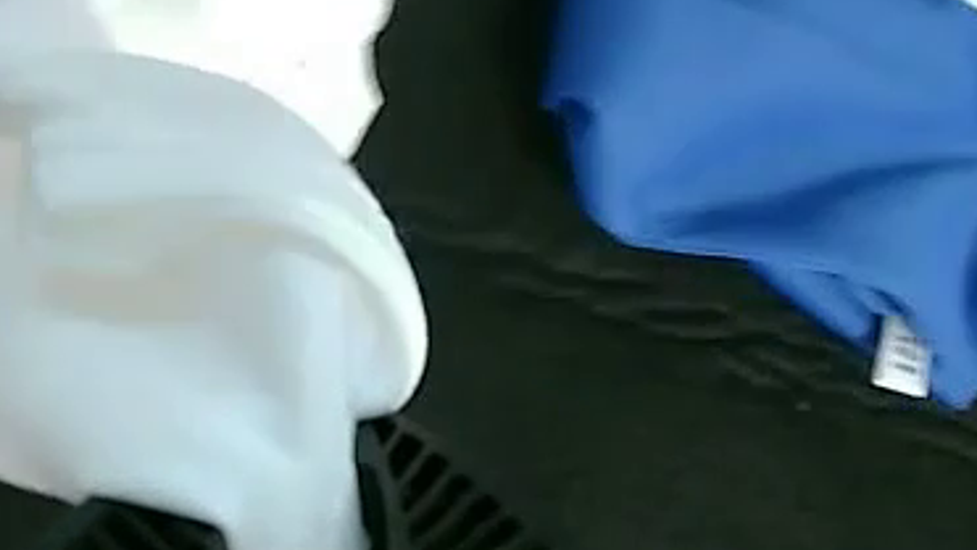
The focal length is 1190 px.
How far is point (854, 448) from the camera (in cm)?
32.6
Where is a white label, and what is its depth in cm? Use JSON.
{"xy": [904, 356], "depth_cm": 31.8}
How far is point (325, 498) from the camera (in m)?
0.119
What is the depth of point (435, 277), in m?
0.302
